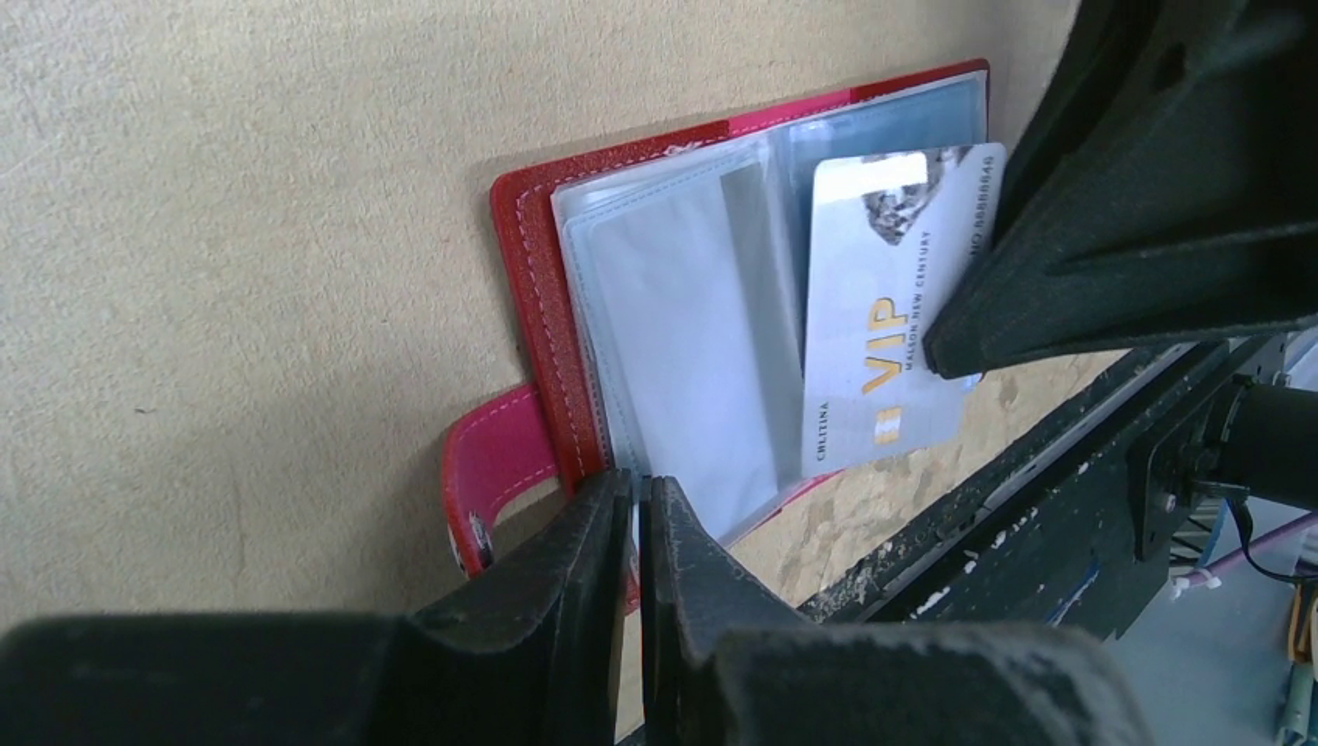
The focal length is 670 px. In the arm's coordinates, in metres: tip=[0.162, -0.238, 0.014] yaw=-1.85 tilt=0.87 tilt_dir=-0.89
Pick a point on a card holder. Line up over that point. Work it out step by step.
Card holder: pixel (550, 411)
Where the gripper would land: (619, 481)
Gap right in the image ≈ -0.018 m
Gap up in the image ≈ 0.019 m
Image right, in the arm's axes = (cos(yaw), sin(yaw)) = (cos(-1.85), sin(-1.85)) = (-0.276, -0.961)
Image up, in the arm's axes = (-sin(yaw), cos(yaw)) = (0.961, -0.276)
Move = gap right · image right + gap up · image up = -0.018 · (-0.276, -0.961) + 0.019 · (0.961, -0.276) = (0.023, 0.012) m
Goal = tip + move = (0.162, -0.238) + (0.023, 0.012) = (0.185, -0.226) m
Length of the move = √(0.023² + 0.012²) = 0.026 m
Lined up already (within 0.02 m)? 0.026 ≥ 0.02, so no
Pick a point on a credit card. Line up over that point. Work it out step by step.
Credit card: pixel (903, 210)
Where the gripper would land: (619, 481)
Gap right in the image ≈ 0.066 m
Gap up in the image ≈ 0.063 m
Image right, in the arm's axes = (cos(yaw), sin(yaw)) = (cos(-1.85), sin(-1.85)) = (-0.276, -0.961)
Image up, in the arm's axes = (-sin(yaw), cos(yaw)) = (0.961, -0.276)
Move = gap right · image right + gap up · image up = 0.066 · (-0.276, -0.961) + 0.063 · (0.961, -0.276) = (0.042, -0.081) m
Goal = tip + move = (0.162, -0.238) + (0.042, -0.081) = (0.204, -0.319) m
Length of the move = √(0.042² + (-0.081)²) = 0.091 m
Lined up already (within 0.02 m)? 0.091 ≥ 0.02, so no
